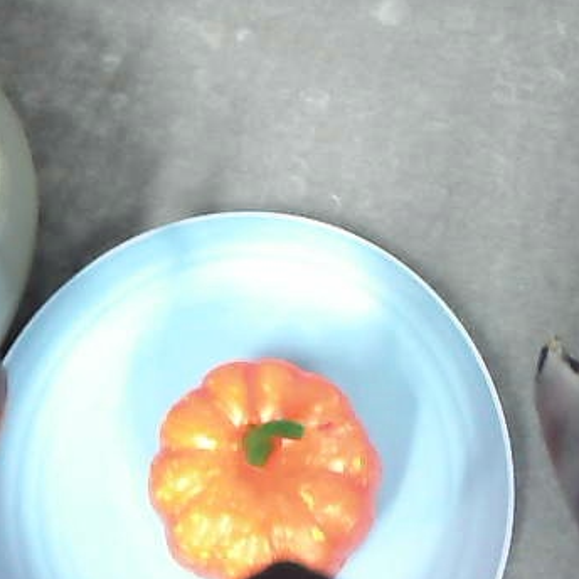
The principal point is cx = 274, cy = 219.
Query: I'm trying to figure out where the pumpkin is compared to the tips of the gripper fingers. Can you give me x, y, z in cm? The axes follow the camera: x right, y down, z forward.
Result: [-0.2, 5.3, 11.0]
